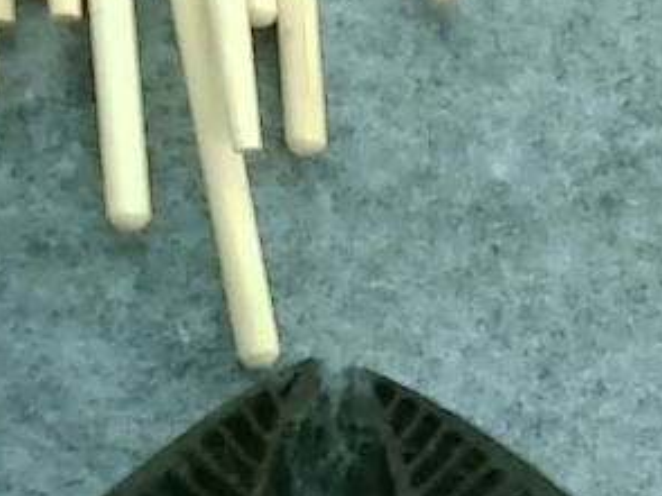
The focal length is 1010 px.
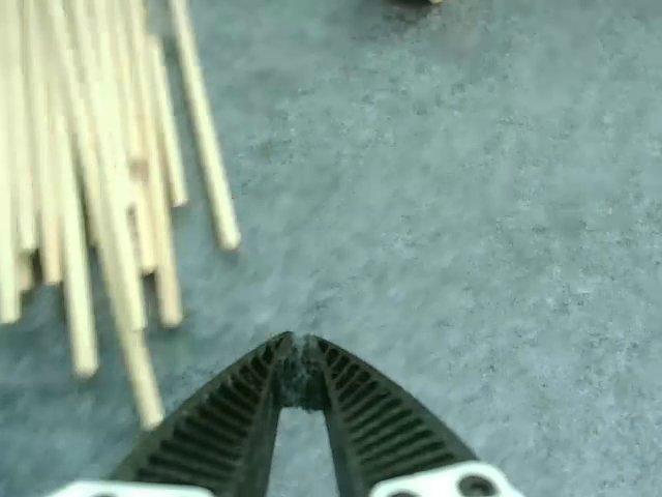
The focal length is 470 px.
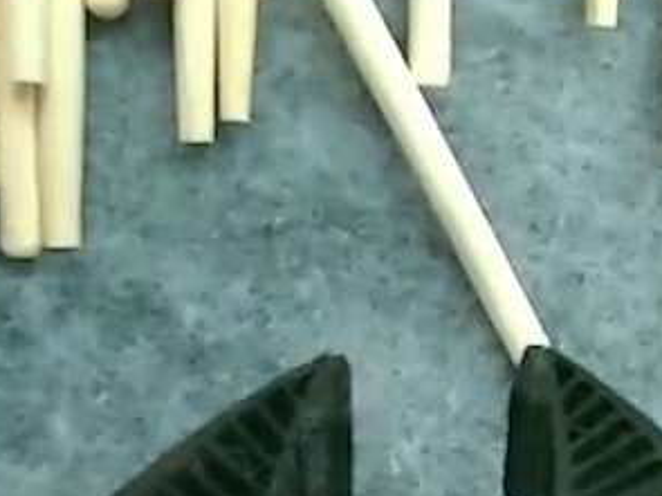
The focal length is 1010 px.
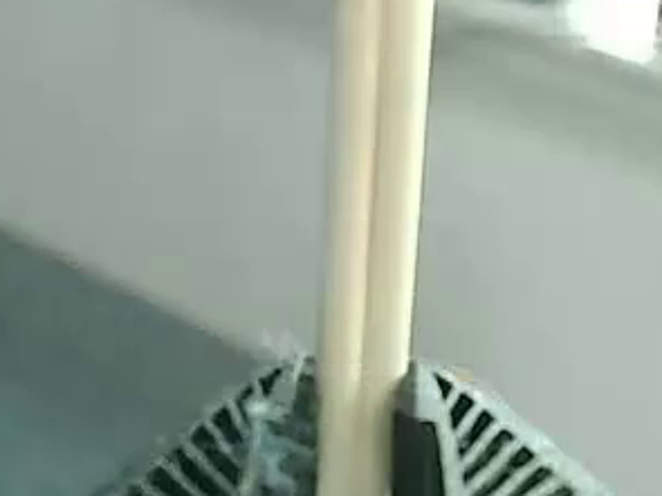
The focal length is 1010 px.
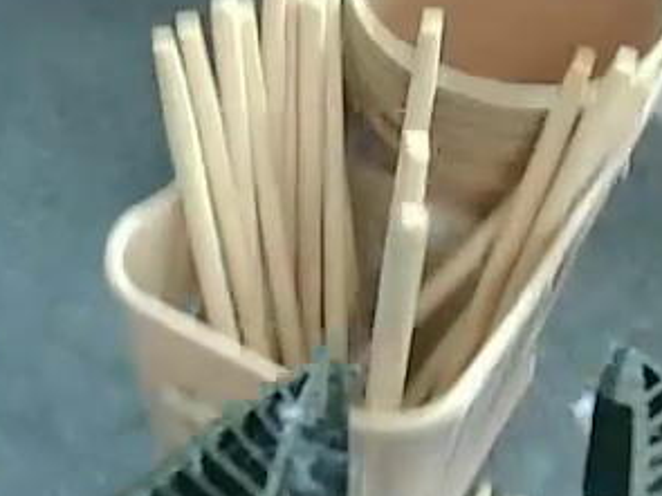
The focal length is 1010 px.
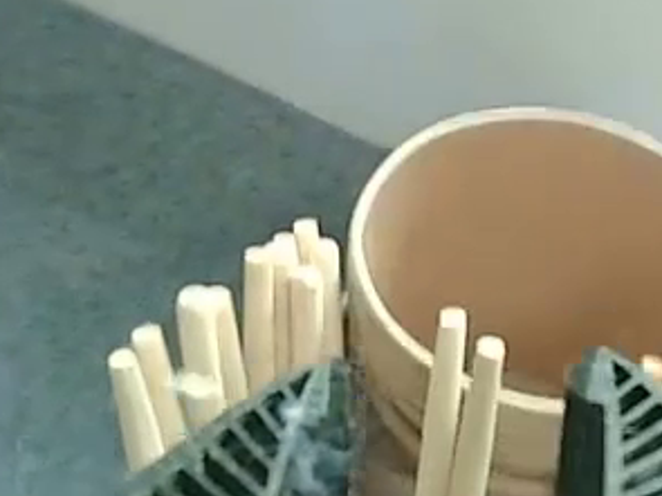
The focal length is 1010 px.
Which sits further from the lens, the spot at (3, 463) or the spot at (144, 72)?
the spot at (144, 72)
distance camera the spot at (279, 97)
~21.3 in
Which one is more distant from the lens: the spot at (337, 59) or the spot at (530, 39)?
the spot at (337, 59)
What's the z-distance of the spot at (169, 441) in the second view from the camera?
~3.4 in
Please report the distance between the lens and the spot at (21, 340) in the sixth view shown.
~16.4 in
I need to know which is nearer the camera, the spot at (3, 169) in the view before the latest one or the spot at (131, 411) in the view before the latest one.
the spot at (131, 411) in the view before the latest one
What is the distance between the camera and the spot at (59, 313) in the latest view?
~16.8 in
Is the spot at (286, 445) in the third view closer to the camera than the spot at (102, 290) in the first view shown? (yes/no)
yes
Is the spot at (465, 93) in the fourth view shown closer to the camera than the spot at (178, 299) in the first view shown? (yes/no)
no
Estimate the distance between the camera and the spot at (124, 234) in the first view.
~6.6 in
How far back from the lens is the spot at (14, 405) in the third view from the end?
~22.4 in
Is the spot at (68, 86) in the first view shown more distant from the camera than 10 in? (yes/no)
no
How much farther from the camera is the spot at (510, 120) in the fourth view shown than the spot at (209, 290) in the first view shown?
13.3 in
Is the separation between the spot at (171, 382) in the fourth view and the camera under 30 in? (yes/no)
yes
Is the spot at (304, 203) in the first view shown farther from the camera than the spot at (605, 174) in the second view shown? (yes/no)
no
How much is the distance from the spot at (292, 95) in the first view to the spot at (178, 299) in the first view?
~1.5 in
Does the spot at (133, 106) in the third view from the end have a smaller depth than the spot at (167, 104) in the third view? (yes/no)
no
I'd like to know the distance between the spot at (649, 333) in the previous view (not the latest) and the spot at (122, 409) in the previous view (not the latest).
~8.2 in
